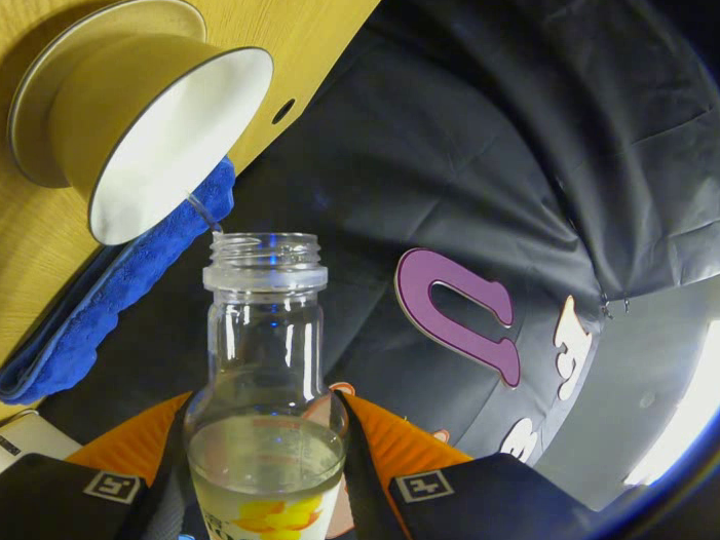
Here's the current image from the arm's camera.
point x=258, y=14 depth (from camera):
7.3 in.
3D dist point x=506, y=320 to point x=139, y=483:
33.6 in.
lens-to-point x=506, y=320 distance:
30.8 in.
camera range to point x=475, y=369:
27.8 in.
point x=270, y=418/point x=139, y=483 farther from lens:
Point x=270, y=418.
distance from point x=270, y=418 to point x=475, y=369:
27.9 in.
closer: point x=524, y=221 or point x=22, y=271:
Point x=22, y=271.
